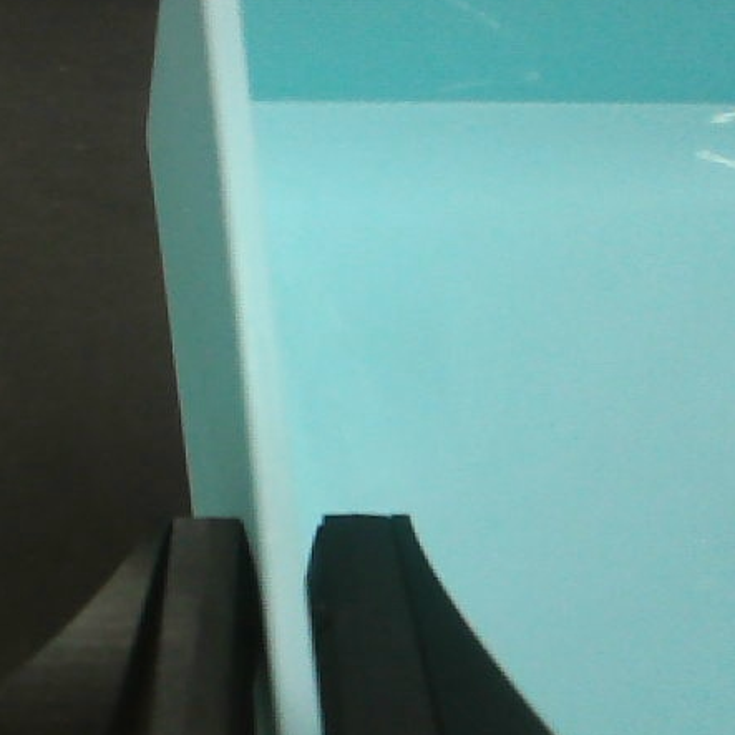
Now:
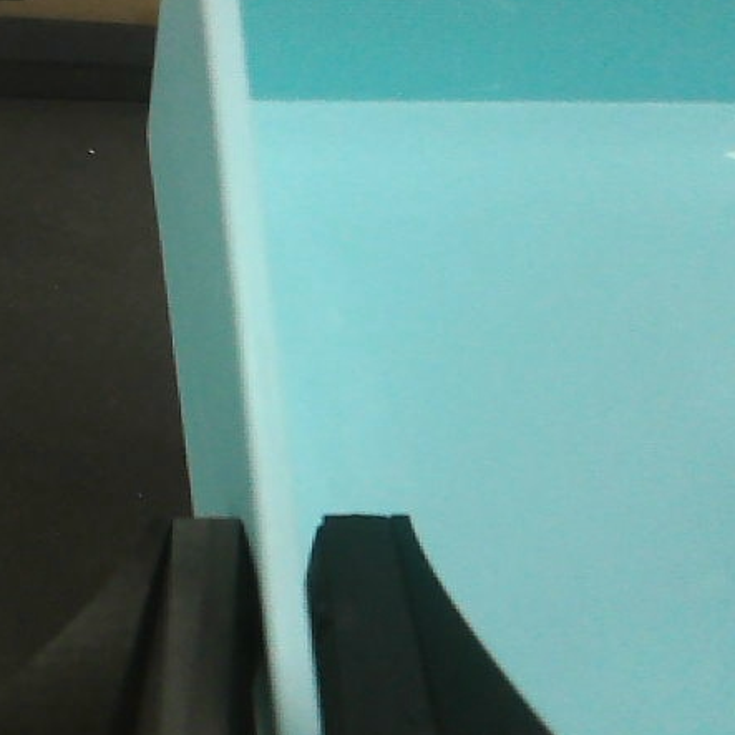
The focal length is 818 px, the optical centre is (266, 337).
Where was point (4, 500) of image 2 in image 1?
[2, 506]
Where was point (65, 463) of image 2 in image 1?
[65, 468]
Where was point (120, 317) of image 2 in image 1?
[121, 318]
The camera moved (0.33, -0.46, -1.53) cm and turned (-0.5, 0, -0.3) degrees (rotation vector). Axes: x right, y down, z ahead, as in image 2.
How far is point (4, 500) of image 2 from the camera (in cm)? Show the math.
Same point in image 1: (2, 506)
Lens distortion: small
Corrected for the turn = (2, 506) rotated by (0.5, 0, 0.3) degrees = (2, 497)
Disparity in y = 497 - 500 = -3 px, too small to triangulate
Estimated depth ≈ 51.0 cm
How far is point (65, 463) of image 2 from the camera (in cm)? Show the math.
Same point in image 1: (65, 468)
Lens distortion: small
Corrected for the turn = (65, 468) rotated by (0.5, 0, 0.3) degrees = (65, 460)
Disparity in y = 460 - 463 = -3 px, too small to triangulate
Estimated depth ≈ 53.2 cm
